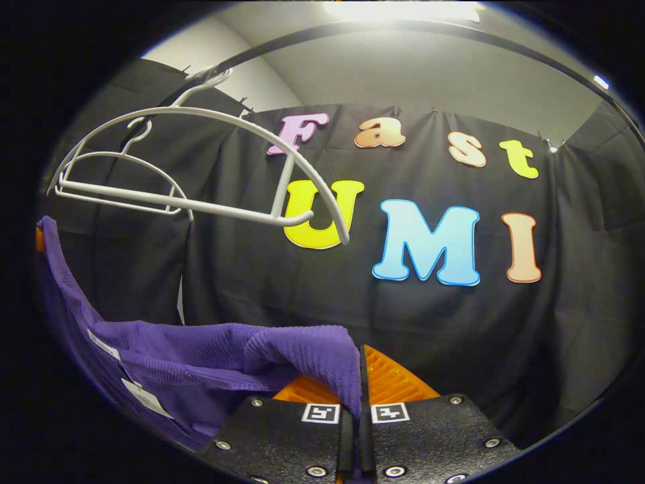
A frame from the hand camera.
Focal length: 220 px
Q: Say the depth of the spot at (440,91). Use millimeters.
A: 1443
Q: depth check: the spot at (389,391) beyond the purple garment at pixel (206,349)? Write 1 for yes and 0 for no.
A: 0
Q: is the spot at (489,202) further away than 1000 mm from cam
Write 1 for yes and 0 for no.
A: 0
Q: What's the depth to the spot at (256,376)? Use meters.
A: 0.137
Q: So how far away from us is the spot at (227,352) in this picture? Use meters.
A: 0.148
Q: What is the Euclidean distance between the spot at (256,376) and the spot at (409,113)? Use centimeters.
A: 115.3
